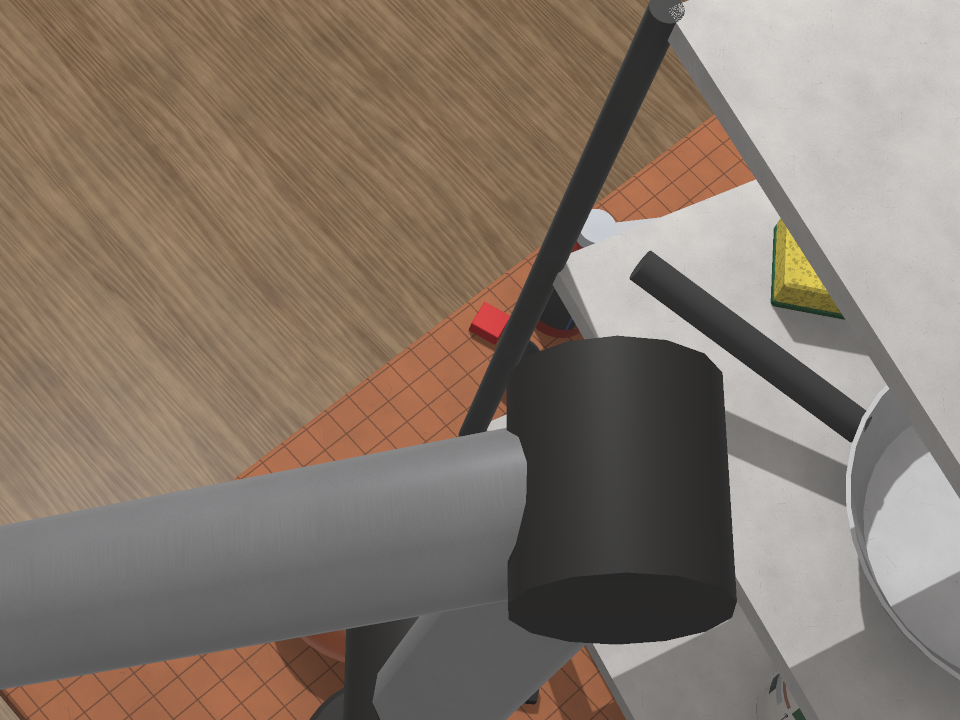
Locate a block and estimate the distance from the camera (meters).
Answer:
(489, 323), 1.489 meters

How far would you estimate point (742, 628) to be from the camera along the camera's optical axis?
1.414m

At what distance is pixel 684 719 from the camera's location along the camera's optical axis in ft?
4.508

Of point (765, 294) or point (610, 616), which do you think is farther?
point (765, 294)

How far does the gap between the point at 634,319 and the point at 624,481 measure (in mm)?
423

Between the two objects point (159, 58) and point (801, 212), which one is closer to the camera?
point (801, 212)

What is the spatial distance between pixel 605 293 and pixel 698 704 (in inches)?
14.21

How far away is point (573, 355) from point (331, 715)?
577mm

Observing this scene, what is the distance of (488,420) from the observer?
55.51 inches

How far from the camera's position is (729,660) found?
1.401 meters

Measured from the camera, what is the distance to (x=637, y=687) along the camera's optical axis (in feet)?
4.521

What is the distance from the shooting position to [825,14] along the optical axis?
973 mm

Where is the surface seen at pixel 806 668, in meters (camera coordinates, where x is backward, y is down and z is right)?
(-1.111, 0.185, 0.196)

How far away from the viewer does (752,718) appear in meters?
1.384

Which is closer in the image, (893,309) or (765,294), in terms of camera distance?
(893,309)

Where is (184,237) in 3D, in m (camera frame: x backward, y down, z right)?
(-2.435, -0.161, -0.388)

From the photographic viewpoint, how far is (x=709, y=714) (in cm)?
137.9

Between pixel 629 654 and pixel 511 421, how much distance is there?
0.598 metres
